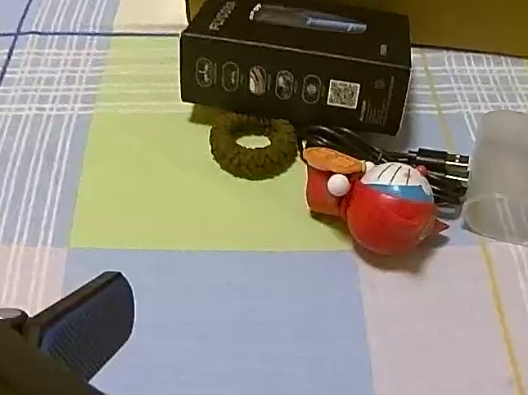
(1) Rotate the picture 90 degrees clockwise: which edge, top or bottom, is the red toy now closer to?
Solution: bottom
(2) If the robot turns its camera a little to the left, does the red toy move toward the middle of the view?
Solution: no
